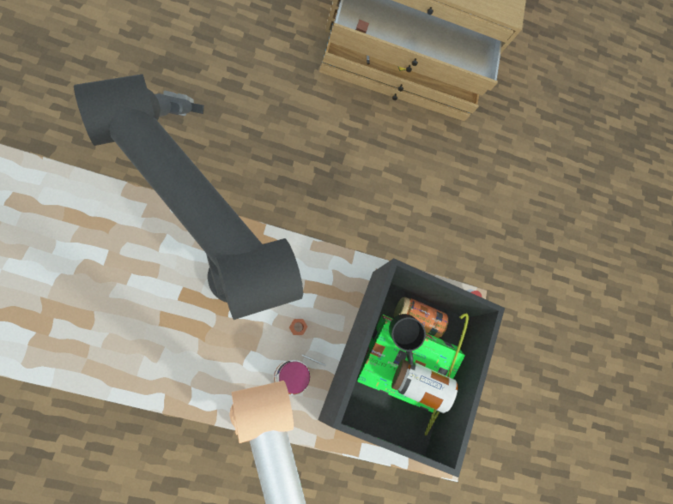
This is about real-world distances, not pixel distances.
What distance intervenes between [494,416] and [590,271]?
0.887 m

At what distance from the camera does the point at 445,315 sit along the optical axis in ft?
4.091

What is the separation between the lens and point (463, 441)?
1076mm

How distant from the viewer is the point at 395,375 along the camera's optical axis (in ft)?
3.740

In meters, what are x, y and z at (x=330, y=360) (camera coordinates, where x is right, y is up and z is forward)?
(-0.016, -0.272, 1.222)

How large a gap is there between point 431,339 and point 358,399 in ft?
0.778

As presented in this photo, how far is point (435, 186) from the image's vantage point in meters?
2.324

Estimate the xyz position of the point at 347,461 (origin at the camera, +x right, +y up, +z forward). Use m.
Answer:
(0.043, -0.836, 1.945)

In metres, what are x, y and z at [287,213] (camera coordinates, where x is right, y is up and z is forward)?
(-0.212, 0.171, 2.130)

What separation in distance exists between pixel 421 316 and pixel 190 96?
1.527m

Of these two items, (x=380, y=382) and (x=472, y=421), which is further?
(x=380, y=382)

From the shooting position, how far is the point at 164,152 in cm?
75.0

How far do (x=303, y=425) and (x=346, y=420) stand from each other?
0.106 metres

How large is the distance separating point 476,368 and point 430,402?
149 mm

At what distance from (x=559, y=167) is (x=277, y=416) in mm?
2360

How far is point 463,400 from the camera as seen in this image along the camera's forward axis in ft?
3.761

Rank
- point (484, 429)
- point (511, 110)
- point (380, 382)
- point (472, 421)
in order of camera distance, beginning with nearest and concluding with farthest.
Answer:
1. point (472, 421)
2. point (380, 382)
3. point (484, 429)
4. point (511, 110)

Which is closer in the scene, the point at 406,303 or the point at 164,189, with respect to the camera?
the point at 164,189

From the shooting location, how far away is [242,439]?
590 mm

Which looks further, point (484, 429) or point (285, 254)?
point (484, 429)

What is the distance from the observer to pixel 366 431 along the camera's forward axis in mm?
1199

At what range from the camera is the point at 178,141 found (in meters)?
2.096

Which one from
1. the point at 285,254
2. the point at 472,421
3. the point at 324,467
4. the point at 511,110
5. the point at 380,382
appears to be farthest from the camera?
the point at 511,110
